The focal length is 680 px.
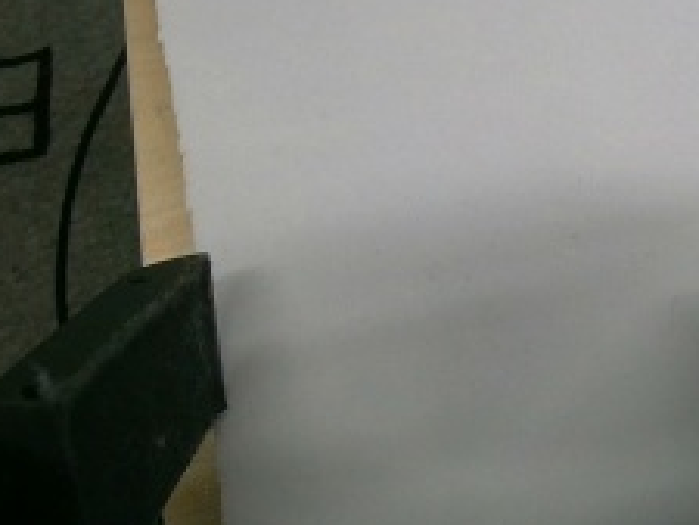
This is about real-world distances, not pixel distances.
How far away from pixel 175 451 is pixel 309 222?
0.049 m

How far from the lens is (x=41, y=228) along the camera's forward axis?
0.976 m

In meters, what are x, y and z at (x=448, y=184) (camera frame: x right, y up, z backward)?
(0.018, 0.014, -0.119)

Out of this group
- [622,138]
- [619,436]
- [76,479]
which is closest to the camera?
[76,479]

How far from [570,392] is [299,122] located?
70mm

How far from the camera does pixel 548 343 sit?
0.104 meters

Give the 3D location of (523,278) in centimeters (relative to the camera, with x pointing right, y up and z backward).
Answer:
(2.9, -0.3, -11.0)

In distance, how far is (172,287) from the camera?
0.084m

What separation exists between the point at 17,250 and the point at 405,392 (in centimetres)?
97.2

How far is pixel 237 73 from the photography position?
137 mm

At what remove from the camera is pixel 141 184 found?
138mm

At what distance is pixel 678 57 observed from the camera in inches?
4.91

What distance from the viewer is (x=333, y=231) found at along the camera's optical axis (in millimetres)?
119

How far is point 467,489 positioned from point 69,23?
1223 millimetres

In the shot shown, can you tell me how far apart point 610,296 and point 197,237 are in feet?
0.234

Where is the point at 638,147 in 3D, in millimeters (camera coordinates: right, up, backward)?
(53, 21, -117)

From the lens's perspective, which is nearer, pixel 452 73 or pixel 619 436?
pixel 619 436

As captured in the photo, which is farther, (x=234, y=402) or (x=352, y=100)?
(x=352, y=100)

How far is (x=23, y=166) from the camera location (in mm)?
1027

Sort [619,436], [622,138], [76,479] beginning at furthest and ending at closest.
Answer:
[622,138] → [619,436] → [76,479]

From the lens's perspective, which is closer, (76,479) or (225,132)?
(76,479)

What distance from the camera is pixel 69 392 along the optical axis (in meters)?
0.065
